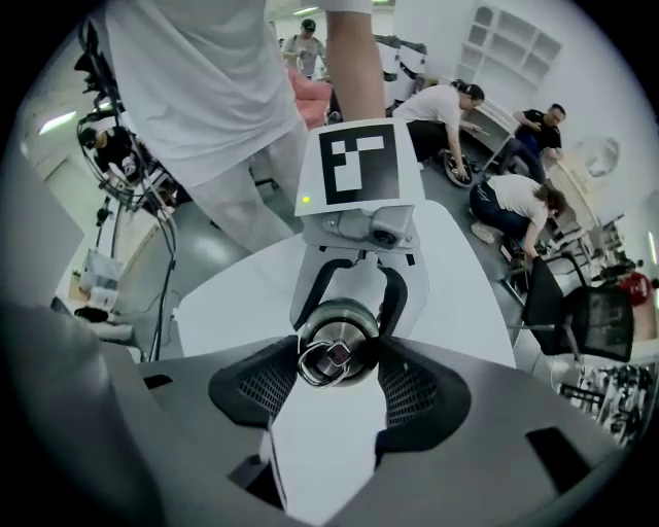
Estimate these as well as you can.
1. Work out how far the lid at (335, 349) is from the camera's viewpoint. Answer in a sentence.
The depth is 8.8 cm.
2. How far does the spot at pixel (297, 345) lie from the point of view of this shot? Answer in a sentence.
I'd say 9.5 cm.
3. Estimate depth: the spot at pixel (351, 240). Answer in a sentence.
It's about 11.0 cm away.
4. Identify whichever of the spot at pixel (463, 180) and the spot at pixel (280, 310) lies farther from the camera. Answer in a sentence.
I think the spot at pixel (463, 180).
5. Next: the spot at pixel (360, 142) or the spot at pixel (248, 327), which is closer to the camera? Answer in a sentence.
The closer one is the spot at pixel (360, 142).
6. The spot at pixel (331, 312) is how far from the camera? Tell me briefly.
Estimated at 10.1 cm.
